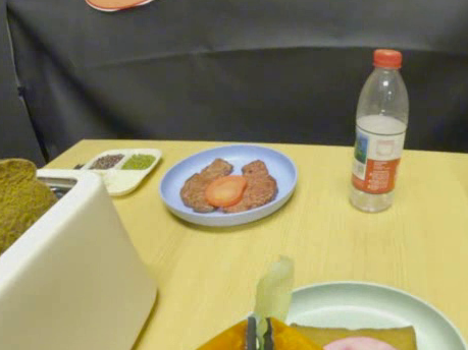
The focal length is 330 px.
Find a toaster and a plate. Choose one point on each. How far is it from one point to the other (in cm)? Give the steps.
Toaster: at (31, 329), depth: about 13.9 cm
Plate: at (239, 154), depth: about 57.9 cm
Gap in the image plane: about 18.1 cm
Depth gap = 57.9 - 13.9 = 44.0 cm
Straight-line distance = sqrt(gap in the image plane^2 + depth gap^2) = sqrt(18.1^2 + 44.0^2) = 47.6 cm
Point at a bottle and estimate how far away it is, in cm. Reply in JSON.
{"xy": [383, 98], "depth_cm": 35.9}
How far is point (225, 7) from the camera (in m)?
0.627
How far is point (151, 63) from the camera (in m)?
0.710
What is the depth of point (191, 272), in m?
0.352
